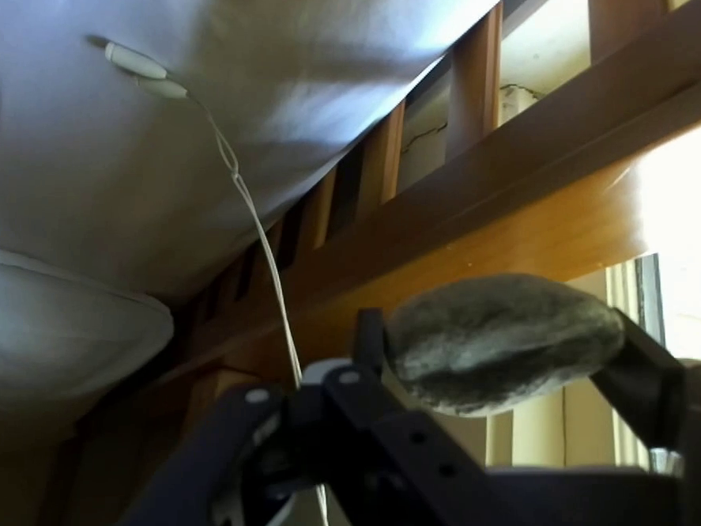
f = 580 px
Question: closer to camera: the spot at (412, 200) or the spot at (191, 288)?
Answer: the spot at (412, 200)

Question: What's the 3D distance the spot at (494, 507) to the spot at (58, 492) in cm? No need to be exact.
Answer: 132cm

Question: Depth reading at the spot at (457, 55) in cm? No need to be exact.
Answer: 34cm

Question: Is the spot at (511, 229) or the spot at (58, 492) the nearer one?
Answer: the spot at (511, 229)

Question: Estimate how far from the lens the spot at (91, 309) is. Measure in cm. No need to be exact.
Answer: 66cm

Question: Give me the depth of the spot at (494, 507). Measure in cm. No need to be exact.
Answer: 7cm

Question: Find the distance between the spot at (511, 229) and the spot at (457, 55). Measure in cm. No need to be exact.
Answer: 16cm

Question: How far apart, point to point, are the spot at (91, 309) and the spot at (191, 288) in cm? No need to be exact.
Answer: 11cm

